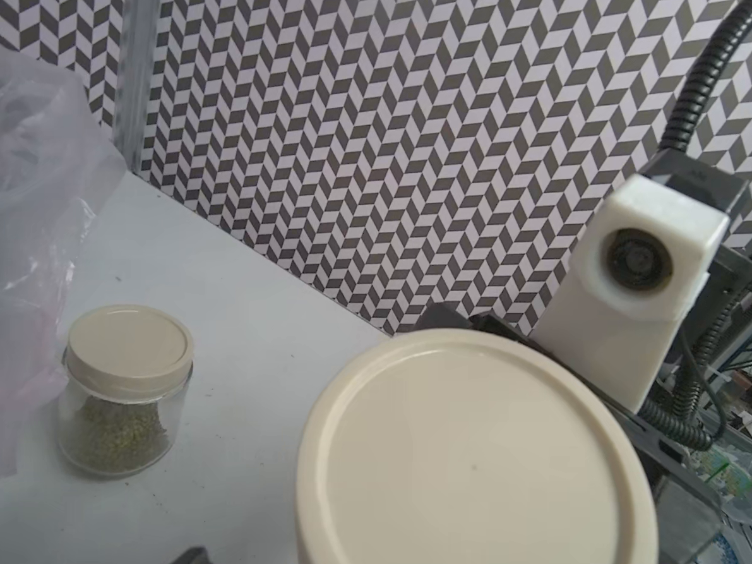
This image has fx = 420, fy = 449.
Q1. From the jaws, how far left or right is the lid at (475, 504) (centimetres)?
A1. right 1.5 cm

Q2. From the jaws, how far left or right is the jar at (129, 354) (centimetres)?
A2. left 18.9 cm

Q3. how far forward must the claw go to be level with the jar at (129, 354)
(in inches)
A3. approximately 7.7 in

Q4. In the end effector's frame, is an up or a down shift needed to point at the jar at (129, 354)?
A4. down

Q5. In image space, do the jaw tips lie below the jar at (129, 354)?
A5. yes

